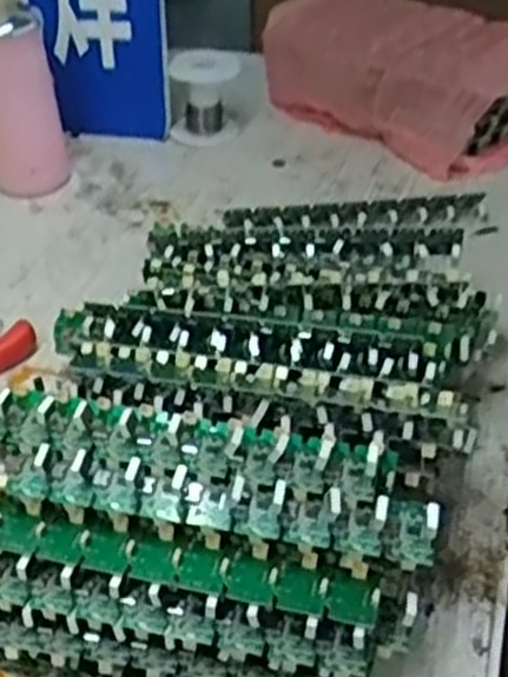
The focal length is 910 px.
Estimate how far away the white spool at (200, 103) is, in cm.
81.6
